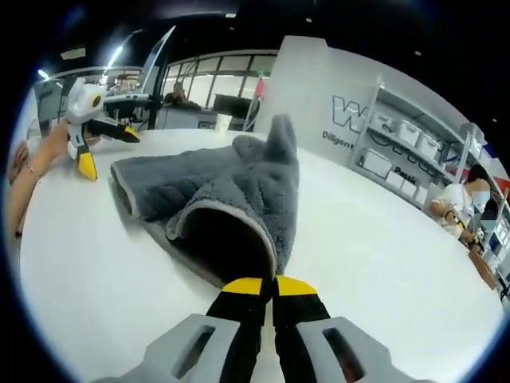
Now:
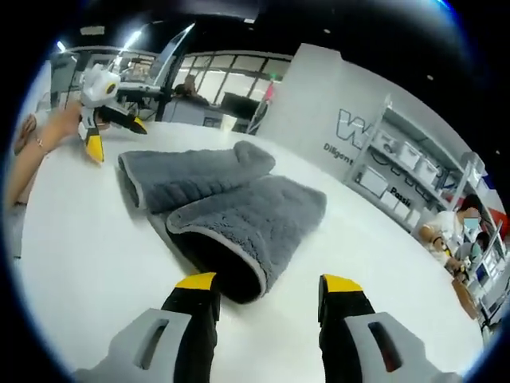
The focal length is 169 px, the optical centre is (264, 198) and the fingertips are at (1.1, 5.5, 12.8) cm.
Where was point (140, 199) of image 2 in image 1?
[133, 206]
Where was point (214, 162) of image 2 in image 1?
[213, 159]
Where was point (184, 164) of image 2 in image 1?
[180, 165]
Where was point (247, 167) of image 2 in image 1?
[249, 160]
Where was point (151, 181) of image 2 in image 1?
[143, 185]
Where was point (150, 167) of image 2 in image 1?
[143, 173]
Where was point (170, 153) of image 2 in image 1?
[165, 157]
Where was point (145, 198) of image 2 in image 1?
[138, 204]
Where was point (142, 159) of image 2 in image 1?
[134, 166]
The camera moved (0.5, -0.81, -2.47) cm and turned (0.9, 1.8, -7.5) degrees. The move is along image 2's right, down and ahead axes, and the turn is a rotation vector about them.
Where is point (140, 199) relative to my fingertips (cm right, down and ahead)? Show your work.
Match in image 1: (133, 206)
Lens distortion: too large to triangulate
Depth ≈ 14.1 cm
Right of the camera ≈ -12.9 cm
Down from the camera ≈ 0.1 cm
Offset = (right, down, depth) − fingertips = (-12.9, 0.1, 14.1) − (1.1, 5.5, 12.8) = (-14.0, -5.4, 1.3) cm
Between the fingers? no
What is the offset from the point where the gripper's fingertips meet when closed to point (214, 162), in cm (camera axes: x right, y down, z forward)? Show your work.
Match in image 1: (213, 159)
Lens distortion: small
Without the rotation = (213, 159) rotated by (-0.9, -1.8, 7.5) degrees = (213, 155)
Shift in y = 155 − 162 = -7 px, too small to triangulate
Depth ≈ 30.4 cm
Right of the camera ≈ -9.4 cm
Down from the camera ≈ -6.9 cm
Offset = (right, down, depth) − fingertips = (-9.4, -6.9, 30.4) − (1.1, 5.5, 12.8) = (-10.5, -12.4, 17.6) cm
Between the fingers? no
